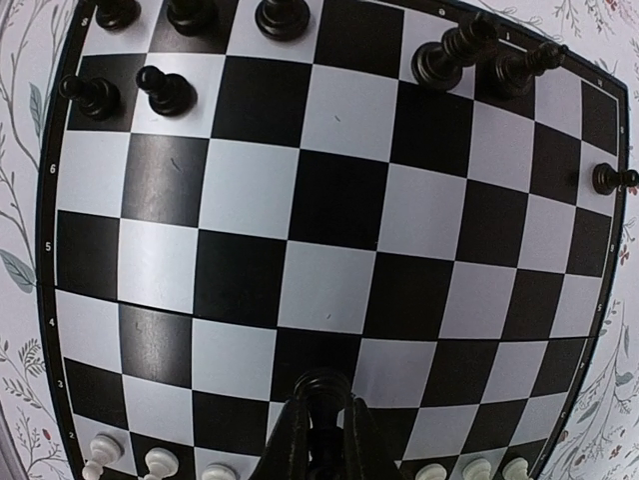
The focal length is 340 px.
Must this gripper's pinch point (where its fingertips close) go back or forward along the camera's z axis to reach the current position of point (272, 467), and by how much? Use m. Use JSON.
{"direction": "back", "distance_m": 0.034}

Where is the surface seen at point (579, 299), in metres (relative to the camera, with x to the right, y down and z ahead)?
(0.127, 0.030, 0.132)

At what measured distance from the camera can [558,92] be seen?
11.9 centimetres

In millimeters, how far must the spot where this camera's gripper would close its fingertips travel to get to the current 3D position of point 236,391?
45

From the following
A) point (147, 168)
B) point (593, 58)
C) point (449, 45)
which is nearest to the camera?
point (449, 45)

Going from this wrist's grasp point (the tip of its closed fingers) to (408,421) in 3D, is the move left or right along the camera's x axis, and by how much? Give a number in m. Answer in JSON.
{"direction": "right", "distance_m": 0.037}

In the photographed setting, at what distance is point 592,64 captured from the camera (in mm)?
120

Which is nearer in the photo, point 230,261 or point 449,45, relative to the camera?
point 449,45

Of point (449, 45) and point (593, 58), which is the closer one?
point (449, 45)

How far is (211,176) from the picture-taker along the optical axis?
11.2 cm

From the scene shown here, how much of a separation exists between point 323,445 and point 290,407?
0.049 feet

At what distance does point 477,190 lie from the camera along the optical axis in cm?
12.0

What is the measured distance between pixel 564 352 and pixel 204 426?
6.85 inches

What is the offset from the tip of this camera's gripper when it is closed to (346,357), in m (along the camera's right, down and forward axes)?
(0.008, -0.007, 0.030)

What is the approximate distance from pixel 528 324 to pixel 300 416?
11.1 centimetres

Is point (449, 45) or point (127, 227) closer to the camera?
point (449, 45)

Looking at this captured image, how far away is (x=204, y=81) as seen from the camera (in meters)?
0.11

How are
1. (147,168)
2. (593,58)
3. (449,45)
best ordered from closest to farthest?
(449,45) < (147,168) < (593,58)

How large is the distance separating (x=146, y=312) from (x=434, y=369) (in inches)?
4.57

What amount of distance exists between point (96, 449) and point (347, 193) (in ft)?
0.53

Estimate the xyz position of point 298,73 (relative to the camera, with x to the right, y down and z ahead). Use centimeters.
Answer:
(-0.8, -5.7, 11.0)

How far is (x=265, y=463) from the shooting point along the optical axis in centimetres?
6.1

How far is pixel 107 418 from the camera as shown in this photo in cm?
11.9

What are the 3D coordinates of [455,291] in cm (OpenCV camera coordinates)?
(5.2, 2.1, 12.4)

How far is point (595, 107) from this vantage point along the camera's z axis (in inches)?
4.79

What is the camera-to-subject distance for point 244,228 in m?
0.11
